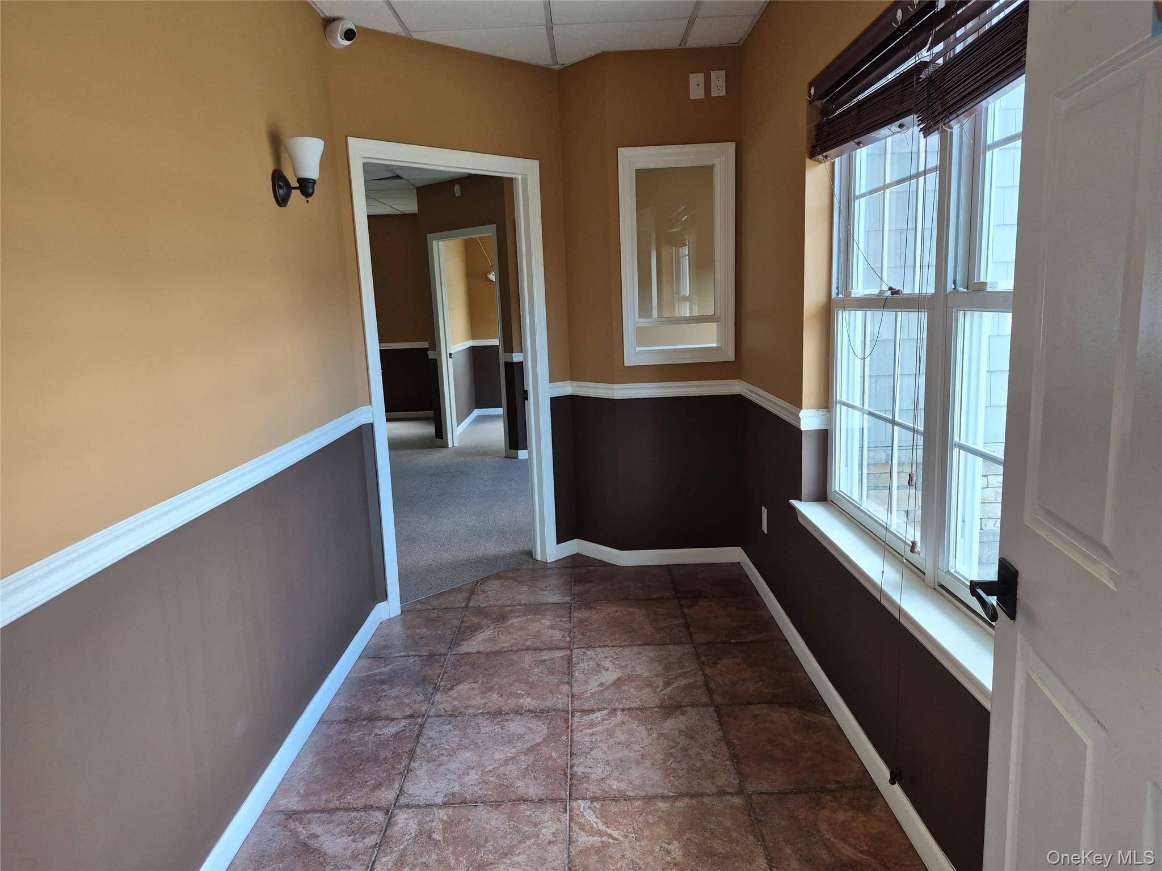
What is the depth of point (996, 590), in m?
1.17
